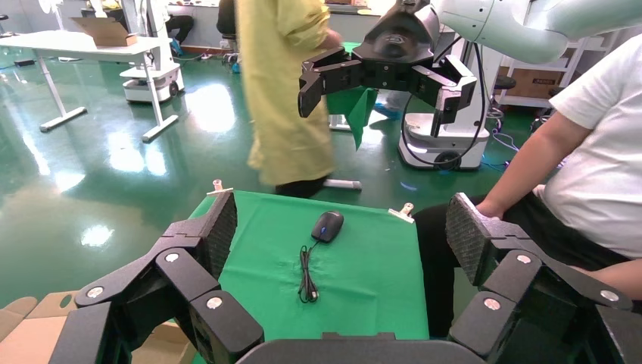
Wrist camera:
[request] How wide is the black mouse located at (327, 225) from the gripper's point of view? Report lengths in centimeters.
[reply] 5.8 cm
